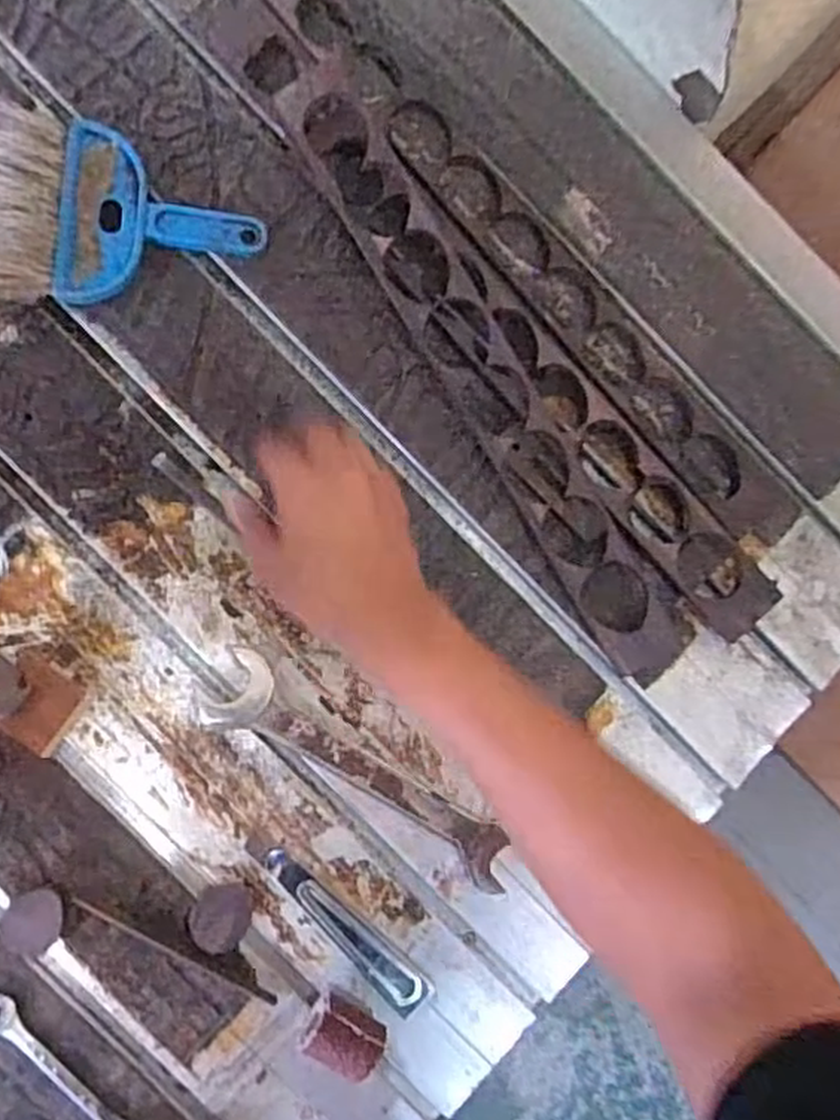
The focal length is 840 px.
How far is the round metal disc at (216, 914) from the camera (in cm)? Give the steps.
Edge pixels: (220, 883), (220, 956)
True size parallel to the image plane ≈ 4.7 cm
Apparent size = 956 - 883 = 73 px
Distance from the camera = focal length * true size / apparent size = 840 * 4.7 / 73 = 54.1 cm
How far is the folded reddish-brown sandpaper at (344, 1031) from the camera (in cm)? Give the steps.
Edge pixels: (310, 1017), (383, 1059)
True size parallel to the image plane ≈ 5.4 cm
Apparent size = sqrt((383 - 310)^2 + (1059 - 1017)^2) = 84 px
Distance from the camera = focal length * true size / apparent size = 840 * 5.4 / 84 = 54.0 cm
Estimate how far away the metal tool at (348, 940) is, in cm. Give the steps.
Edge pixels: (266, 851), (421, 1006)
True size parallel to the image plane ≈ 14.3 cm
Apparent size = sqrt((421 - 266)^2 + (1006 - 851)^2) = 219 px
Distance from the camera = focal length * true size / apparent size = 840 * 14.3 / 219 = 54.8 cm
